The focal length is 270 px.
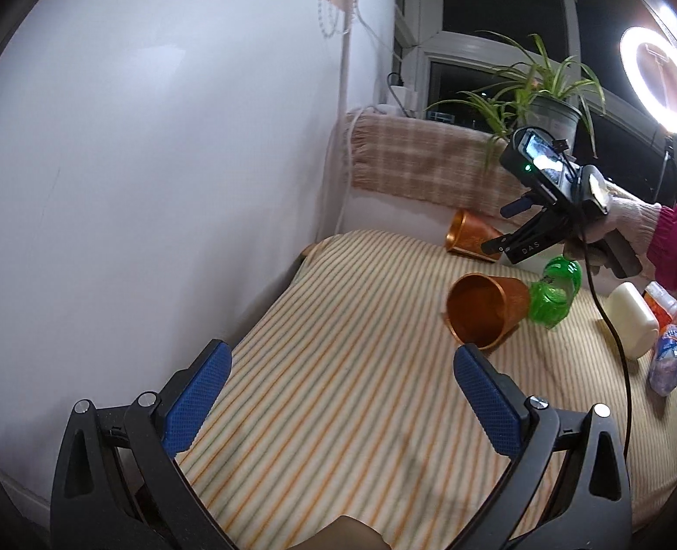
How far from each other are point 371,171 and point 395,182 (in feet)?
0.15

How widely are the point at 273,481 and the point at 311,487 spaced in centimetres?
2.4

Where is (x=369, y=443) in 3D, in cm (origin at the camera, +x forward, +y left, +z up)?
(15.7, -2.1, -11.6)

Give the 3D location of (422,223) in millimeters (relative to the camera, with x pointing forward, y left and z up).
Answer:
(436, -143, 88)

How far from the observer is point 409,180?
405mm

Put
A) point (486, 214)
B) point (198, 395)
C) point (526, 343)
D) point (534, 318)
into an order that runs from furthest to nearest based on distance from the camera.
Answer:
1. point (486, 214)
2. point (534, 318)
3. point (526, 343)
4. point (198, 395)

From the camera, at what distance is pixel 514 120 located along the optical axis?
0.28 meters

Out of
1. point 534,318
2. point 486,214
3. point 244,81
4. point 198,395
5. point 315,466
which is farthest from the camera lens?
point 486,214

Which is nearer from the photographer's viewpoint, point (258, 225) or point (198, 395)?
point (198, 395)

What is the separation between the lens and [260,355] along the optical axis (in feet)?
0.73

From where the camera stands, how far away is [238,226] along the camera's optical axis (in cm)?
27.0

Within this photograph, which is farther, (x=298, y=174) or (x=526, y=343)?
(x=298, y=174)

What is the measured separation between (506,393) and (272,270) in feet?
1.06

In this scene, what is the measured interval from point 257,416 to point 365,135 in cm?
41.3

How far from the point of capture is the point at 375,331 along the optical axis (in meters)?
0.25

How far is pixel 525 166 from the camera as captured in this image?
184 millimetres

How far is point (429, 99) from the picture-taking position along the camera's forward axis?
914 millimetres

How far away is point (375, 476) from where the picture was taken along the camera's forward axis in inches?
5.36

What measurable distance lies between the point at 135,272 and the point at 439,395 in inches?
10.23

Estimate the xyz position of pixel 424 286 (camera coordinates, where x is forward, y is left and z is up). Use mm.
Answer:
(320, -106, -14)

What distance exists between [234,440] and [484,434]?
0.604 ft

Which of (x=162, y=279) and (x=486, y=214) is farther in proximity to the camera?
(x=486, y=214)

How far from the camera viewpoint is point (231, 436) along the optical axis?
0.503ft
